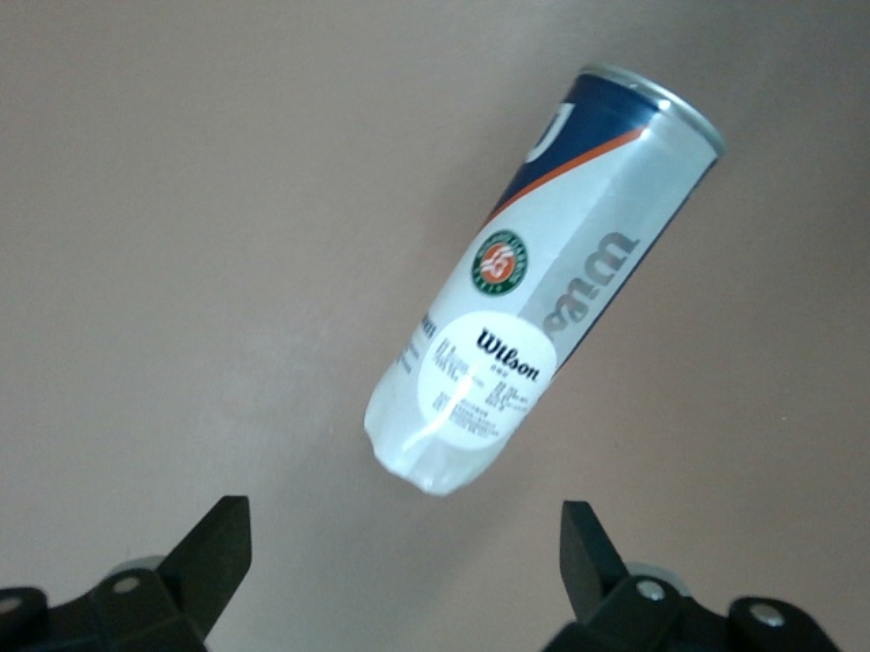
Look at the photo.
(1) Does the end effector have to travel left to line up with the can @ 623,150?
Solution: No.
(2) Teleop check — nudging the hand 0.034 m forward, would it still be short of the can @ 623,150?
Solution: Yes.
